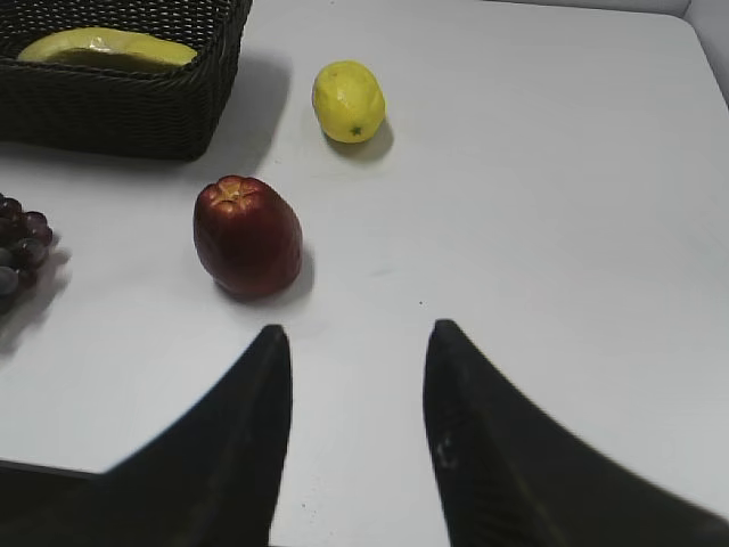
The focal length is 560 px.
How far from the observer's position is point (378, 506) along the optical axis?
0.287 metres

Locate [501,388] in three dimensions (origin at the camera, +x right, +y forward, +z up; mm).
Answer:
(22, 93, -22)

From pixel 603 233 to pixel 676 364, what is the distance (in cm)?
9.7

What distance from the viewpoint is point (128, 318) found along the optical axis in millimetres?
364

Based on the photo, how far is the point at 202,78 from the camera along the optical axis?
1.226 feet

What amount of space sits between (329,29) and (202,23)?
0.123 metres

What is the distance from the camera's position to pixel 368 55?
1.725 ft

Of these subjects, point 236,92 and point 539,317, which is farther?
point 236,92

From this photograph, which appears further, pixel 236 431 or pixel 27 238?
pixel 27 238

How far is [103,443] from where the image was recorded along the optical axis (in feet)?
1.048

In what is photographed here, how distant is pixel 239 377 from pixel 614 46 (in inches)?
20.82

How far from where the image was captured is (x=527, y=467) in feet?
0.233

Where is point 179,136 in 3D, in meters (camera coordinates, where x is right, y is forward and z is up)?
(-0.138, 0.413, 0.086)

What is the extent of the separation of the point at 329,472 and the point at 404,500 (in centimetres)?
4.2

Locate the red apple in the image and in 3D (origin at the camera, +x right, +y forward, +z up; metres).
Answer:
[247,236], at (-0.068, 0.318, 0.009)

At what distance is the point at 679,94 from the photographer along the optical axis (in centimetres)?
46.2

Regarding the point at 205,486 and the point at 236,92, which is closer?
the point at 205,486

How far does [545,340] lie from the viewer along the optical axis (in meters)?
0.328
